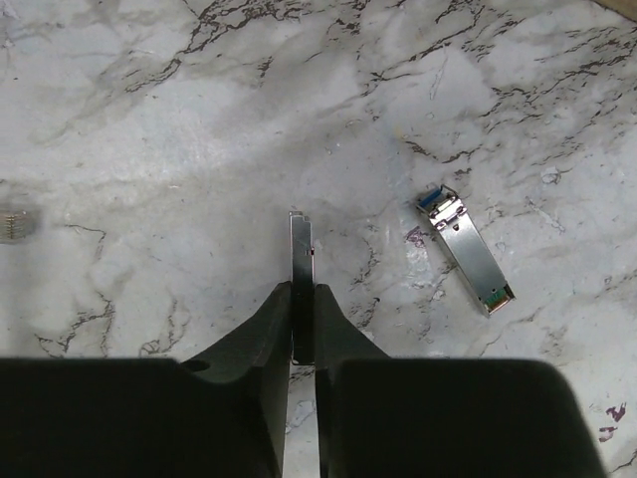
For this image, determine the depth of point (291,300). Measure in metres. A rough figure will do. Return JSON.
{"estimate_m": 0.13}
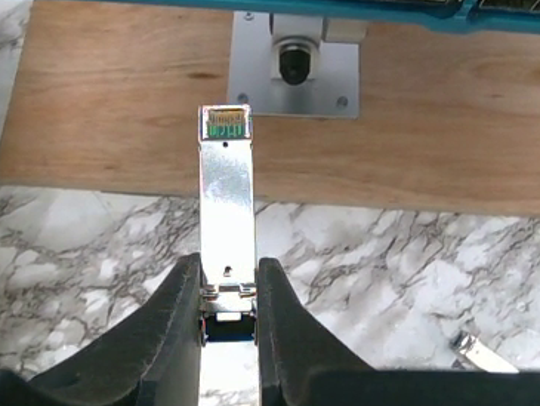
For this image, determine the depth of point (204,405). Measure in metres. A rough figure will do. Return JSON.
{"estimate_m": 0.39}
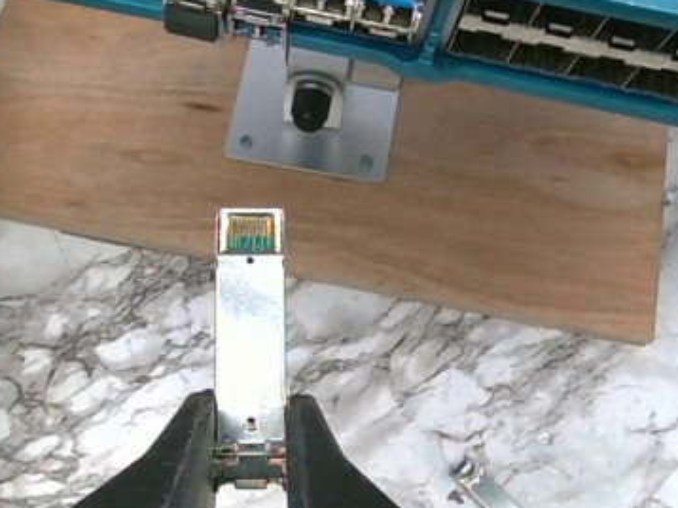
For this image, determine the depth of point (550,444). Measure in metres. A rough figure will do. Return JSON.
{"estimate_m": 0.42}
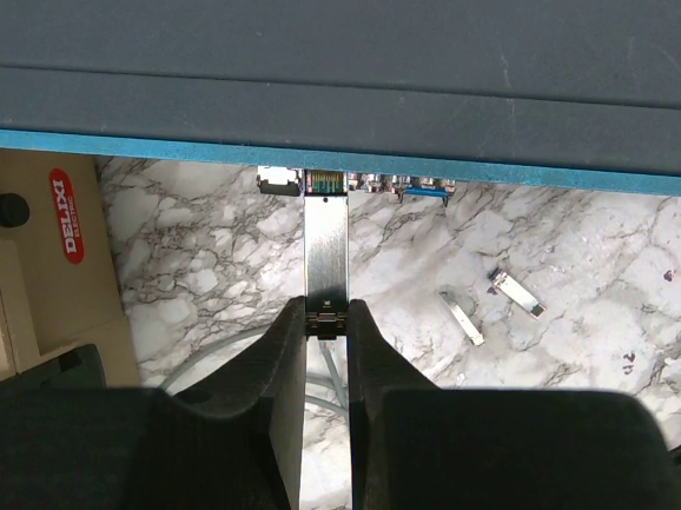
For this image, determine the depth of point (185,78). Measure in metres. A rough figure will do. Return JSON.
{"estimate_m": 0.11}
